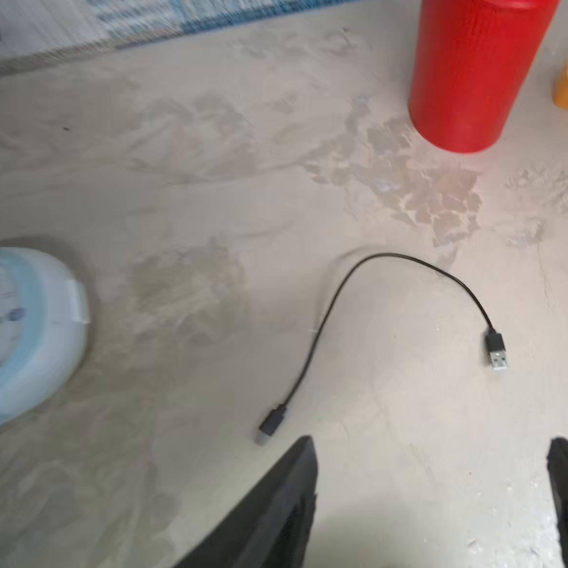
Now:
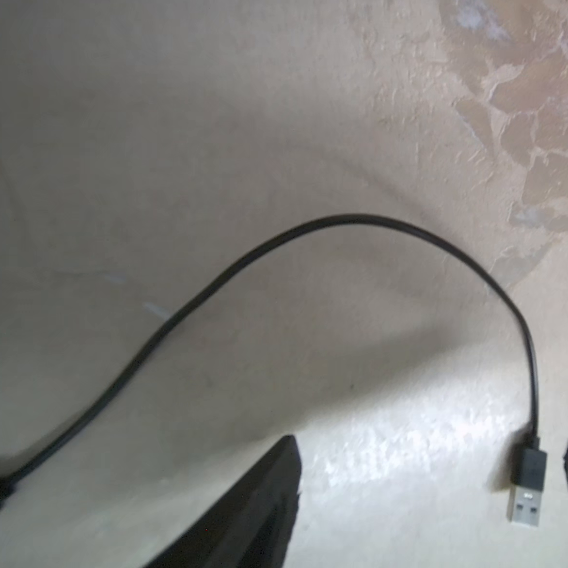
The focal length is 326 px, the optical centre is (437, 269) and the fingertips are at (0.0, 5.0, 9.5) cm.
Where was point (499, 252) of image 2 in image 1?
[435, 259]
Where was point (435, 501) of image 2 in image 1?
[456, 379]
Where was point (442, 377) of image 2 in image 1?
[434, 320]
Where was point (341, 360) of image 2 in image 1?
[386, 327]
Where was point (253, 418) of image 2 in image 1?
[360, 363]
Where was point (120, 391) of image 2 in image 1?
[309, 364]
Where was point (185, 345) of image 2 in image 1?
[326, 340]
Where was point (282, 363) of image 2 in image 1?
[363, 336]
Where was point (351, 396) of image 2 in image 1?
[396, 340]
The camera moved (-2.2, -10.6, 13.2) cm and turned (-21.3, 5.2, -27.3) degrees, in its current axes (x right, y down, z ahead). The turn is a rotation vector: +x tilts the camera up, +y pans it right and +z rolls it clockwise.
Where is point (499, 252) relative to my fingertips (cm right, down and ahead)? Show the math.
Same point in image 1: (435, 259)
Lens distortion: small
With the camera's turn undone = (435, 259) rotated by (21.3, -5.2, 27.3) degrees = (440, 128)
Disparity in y = 128 - 252 = -124 px
Pixels from centre = 128 - 269 = -141 px
Depth = (focal length * move down - pixels from centre * move ahead) / disparity = (326 * (-10.6) - (-141) * 13.2) / (-124) = (-3455.6 - (-1861.2)) / (-124) = -1594.4 / (-124) = 12.9 cm
Right of the camera = (x - centre x) * depth / focal length = (499 - 437) * 12.9 / 326 = 2.5 cm
Down from the camera = (y - centre y) * depth / focal length = (252 - 269) * 12.9 / 326 = -0.7 cm
Offset = (right, down, depth) - fingertips = (2.5, -0.7, 12.9) - (0.0, 5.0, 9.5) = (2.5, -5.7, 3.4) cm
Would closing now pinch that exact spot? no
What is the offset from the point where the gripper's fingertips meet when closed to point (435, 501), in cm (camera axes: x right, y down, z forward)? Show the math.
Same point in image 1: (456, 379)
Lens distortion: small
With the camera's turn undone = (456, 379) rotated by (21.3, -5.2, 27.3) degrees = (405, 248)
Disparity in y = 248 - 501 = -253 px
Pixels from centre = 248 - 269 = -21 px
Depth = (focal length * move down - pixels from centre * move ahead) / disparity = (326 * (-10.6) - (-21) * 13.2) / (-253) = (-3455.6 - (-277.2)) / (-253) = -3178.4 / (-253) = 12.6 cm
Right of the camera ~ 0.0 cm
Down from the camera ~ 8.4 cm
Offset = (right, down, depth) - fingertips = (0.0, 8.4, 12.6) - (0.0, 5.0, 9.5) = (0.0, 3.4, 3.1) cm
Would closing now pinch that exact spot? no
